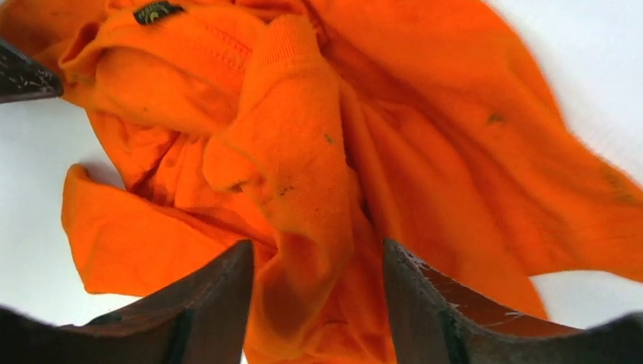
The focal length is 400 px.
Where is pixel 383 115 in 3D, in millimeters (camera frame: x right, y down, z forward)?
(29, -31, 185)

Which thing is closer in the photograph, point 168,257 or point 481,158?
point 481,158

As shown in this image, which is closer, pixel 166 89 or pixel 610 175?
pixel 610 175

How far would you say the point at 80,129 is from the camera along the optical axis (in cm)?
26.9

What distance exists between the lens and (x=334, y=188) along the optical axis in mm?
137

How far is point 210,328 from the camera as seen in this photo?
90 mm

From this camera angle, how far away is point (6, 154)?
0.300 m

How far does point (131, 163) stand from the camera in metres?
0.241

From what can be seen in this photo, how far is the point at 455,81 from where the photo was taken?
165mm

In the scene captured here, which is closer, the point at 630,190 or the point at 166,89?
the point at 630,190

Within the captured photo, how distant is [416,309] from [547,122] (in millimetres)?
100

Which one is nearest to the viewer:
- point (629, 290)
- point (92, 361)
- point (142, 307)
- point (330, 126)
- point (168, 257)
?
point (92, 361)

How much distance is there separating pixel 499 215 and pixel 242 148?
0.120 meters

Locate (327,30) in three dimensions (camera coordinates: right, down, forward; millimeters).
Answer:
(3, -74, 195)

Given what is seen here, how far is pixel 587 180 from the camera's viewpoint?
0.503ft

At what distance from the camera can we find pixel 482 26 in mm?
166

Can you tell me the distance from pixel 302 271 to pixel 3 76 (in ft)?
0.665

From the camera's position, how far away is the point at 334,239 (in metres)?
0.140

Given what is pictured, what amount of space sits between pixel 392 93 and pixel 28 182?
0.278 m

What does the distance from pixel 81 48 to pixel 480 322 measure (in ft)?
0.791

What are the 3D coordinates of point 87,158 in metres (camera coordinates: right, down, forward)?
(-0.160, -0.016, 0.270)

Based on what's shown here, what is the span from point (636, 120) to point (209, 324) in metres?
0.178

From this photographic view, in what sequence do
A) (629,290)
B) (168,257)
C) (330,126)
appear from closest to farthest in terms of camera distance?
(330,126), (629,290), (168,257)
